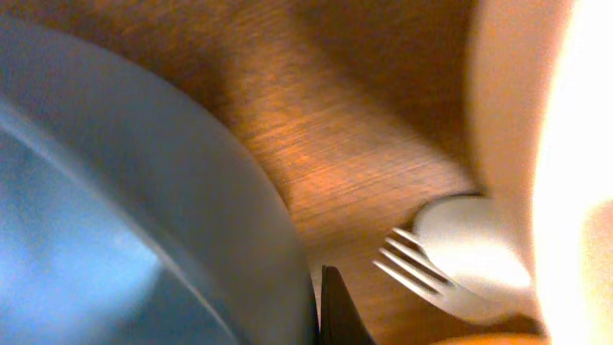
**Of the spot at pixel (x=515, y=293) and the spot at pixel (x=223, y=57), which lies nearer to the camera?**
spot at pixel (x=223, y=57)

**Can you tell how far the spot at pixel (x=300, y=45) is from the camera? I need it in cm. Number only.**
9

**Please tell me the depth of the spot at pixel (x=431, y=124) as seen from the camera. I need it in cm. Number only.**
10

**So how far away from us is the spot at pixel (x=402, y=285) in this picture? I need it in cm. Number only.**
12

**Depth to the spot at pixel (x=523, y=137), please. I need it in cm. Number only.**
10

